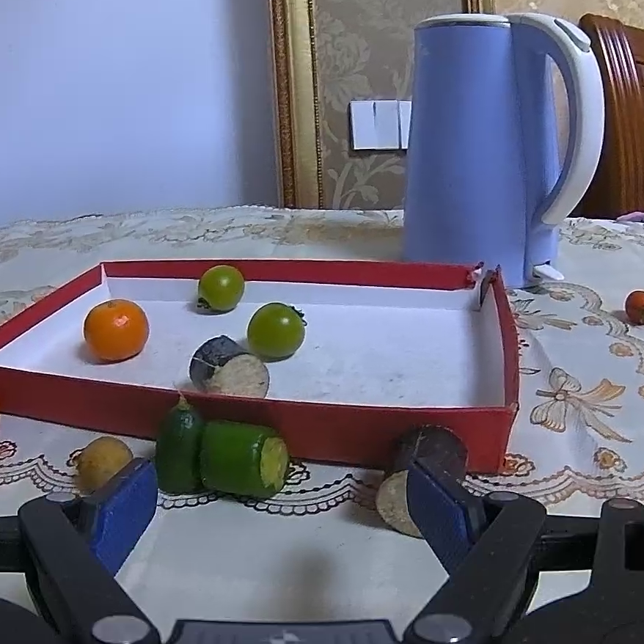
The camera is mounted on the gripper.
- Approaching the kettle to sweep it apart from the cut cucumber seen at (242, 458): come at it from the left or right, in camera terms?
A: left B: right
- A
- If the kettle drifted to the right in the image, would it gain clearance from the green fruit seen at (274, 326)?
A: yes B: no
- A
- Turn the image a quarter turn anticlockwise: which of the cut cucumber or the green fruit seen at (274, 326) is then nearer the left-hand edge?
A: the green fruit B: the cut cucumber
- A
